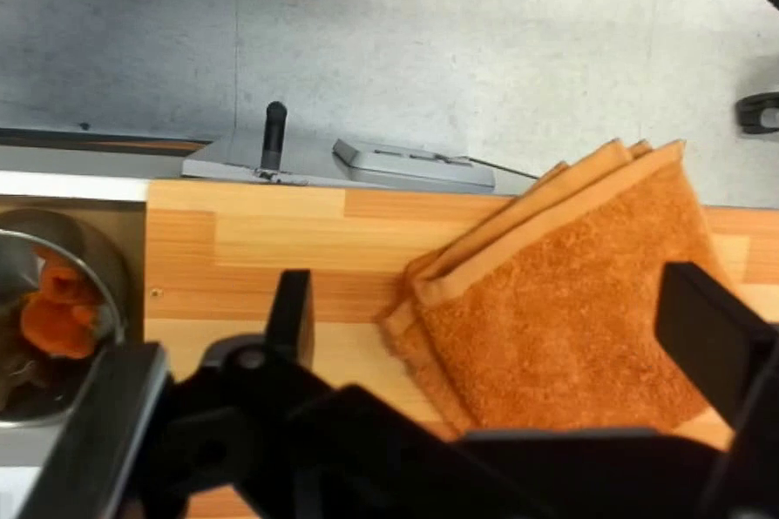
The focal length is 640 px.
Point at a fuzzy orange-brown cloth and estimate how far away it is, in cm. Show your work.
Position in the image: (520, 322)
Endpoints: (406, 362), (715, 261)
Apparent size = sqrt((715 - 406)**2 + (362 - 261)**2) = 325 px
Actual size ~ 19.4 cm
Depth = focal length * actual size / apparent size = 640 * 19.4 / 325 = 38.2 cm
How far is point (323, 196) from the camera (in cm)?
34.6
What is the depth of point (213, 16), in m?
0.894
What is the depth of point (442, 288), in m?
0.359
